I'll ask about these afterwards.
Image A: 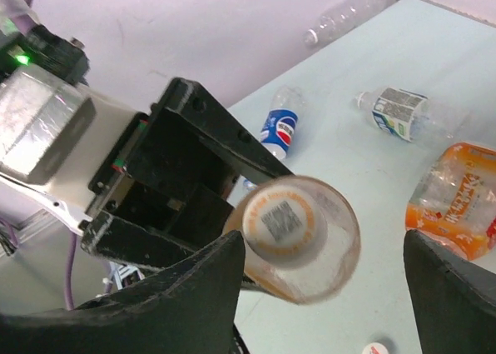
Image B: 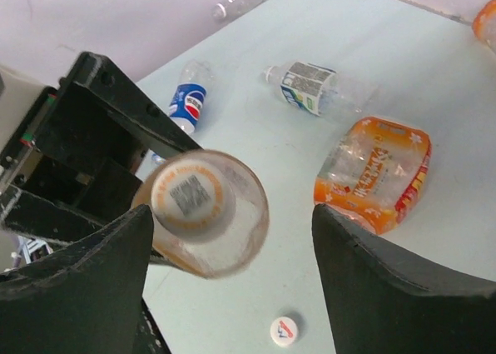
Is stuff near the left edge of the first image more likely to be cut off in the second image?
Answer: Yes.
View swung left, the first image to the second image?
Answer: No.
